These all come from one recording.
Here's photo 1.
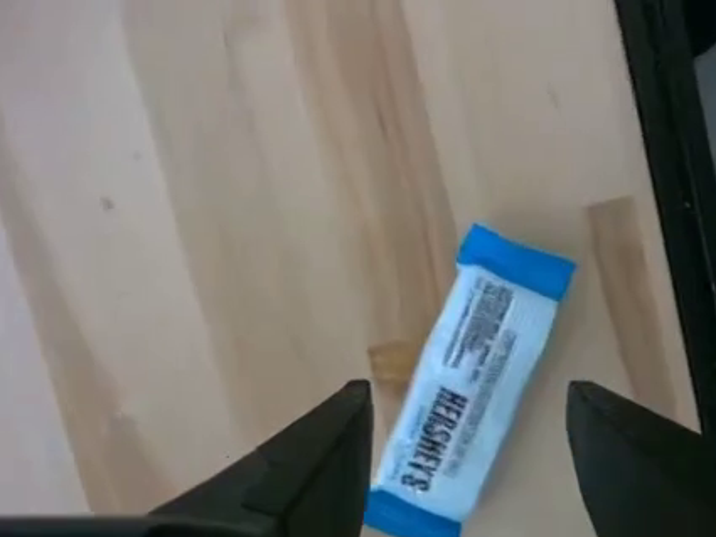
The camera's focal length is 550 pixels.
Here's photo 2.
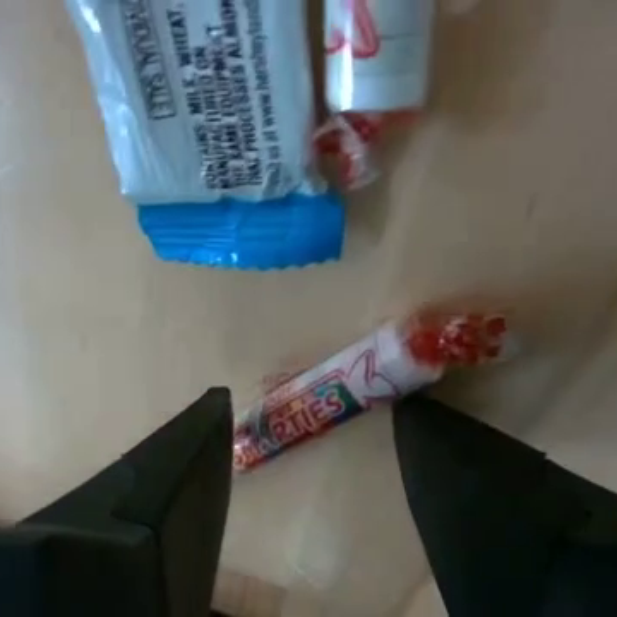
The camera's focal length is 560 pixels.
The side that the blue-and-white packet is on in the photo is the left.
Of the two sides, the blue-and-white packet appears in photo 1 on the right.
